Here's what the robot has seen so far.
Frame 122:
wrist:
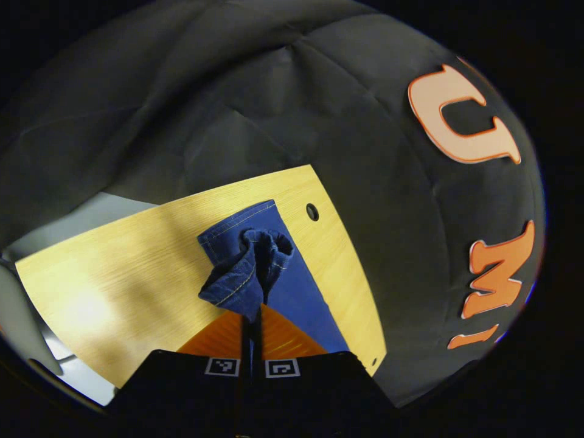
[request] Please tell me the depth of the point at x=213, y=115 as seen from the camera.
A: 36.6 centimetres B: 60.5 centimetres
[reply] B: 60.5 centimetres
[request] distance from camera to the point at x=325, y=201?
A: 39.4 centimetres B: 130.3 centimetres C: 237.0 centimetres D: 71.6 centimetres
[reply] D: 71.6 centimetres
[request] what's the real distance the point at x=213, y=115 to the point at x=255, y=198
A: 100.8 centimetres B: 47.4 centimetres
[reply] B: 47.4 centimetres
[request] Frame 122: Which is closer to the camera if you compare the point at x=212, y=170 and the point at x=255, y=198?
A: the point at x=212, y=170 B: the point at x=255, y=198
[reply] B: the point at x=255, y=198
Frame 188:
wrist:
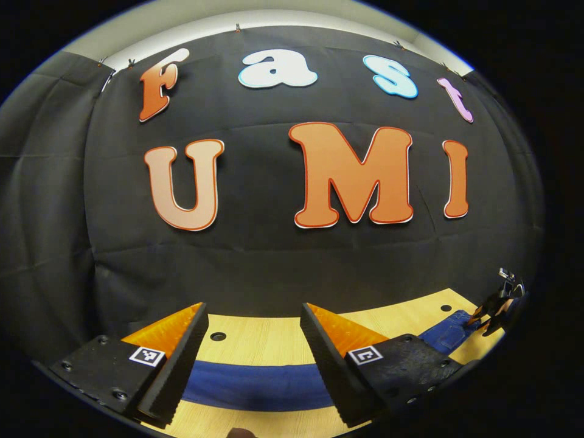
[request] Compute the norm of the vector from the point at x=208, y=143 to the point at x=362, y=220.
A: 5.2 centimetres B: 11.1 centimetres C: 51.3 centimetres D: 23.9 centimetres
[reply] C: 51.3 centimetres
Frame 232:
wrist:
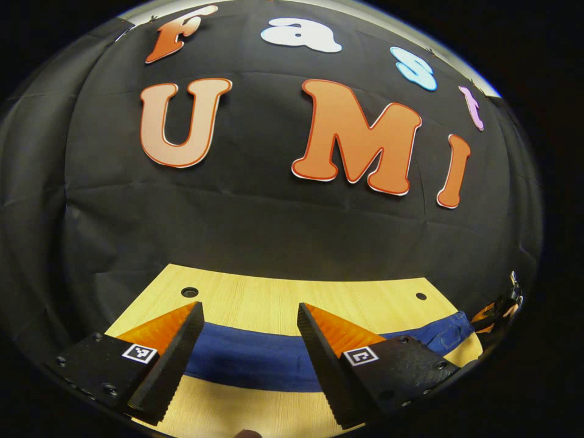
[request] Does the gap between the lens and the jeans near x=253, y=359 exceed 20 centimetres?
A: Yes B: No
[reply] A: Yes
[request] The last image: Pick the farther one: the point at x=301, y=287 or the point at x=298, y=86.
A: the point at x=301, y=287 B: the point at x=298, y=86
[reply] A: the point at x=301, y=287
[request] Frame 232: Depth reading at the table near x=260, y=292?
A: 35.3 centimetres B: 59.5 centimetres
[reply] B: 59.5 centimetres
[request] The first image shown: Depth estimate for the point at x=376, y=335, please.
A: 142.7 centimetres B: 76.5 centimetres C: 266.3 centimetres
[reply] B: 76.5 centimetres
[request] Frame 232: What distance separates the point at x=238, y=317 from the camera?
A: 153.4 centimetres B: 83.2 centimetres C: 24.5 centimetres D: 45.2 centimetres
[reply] D: 45.2 centimetres
